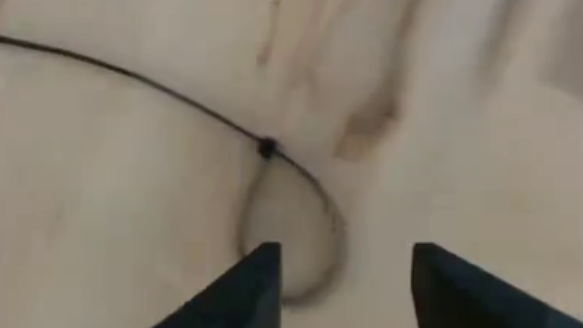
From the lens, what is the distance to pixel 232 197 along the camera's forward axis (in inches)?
6.86

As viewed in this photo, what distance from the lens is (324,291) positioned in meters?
0.18

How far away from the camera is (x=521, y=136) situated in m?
0.20

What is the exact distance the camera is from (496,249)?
0.20 meters

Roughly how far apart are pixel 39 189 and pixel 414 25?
14.2cm

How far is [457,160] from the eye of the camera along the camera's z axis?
192 mm

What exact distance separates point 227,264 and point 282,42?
107 millimetres

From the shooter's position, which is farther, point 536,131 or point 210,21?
point 536,131

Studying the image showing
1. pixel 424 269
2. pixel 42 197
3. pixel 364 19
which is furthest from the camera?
pixel 364 19

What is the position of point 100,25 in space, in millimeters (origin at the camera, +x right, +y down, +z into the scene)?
(-62, -45, 164)

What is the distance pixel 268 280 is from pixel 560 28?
17.4 centimetres

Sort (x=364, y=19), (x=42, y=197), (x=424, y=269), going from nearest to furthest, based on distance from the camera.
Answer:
(x=424, y=269), (x=42, y=197), (x=364, y=19)

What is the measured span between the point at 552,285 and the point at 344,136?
0.346 feet

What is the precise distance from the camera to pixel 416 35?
0.614ft

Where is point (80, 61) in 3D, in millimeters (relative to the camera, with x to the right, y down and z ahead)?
(-68, -33, 163)

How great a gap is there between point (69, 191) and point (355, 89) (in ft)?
0.34

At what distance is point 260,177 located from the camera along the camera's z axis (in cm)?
17.6

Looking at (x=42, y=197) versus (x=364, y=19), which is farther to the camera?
(x=364, y=19)

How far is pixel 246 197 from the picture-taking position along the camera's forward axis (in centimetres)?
17.5

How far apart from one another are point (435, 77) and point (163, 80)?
0.10 metres

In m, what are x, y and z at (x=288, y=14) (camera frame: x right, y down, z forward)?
(-0.001, -0.052, 0.177)

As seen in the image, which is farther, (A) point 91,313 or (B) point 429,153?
(B) point 429,153

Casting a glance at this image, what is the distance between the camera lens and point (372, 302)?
18.6cm
